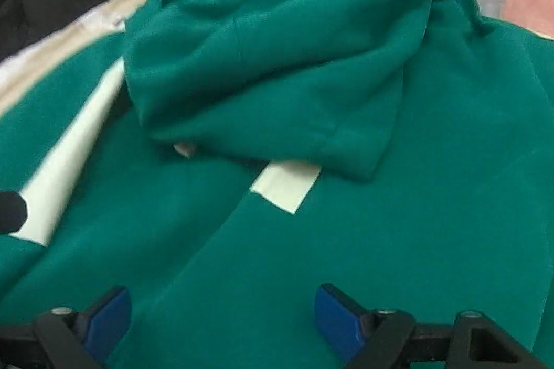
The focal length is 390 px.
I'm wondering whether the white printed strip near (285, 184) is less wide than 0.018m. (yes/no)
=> No.
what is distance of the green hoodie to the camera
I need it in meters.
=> 0.194m.
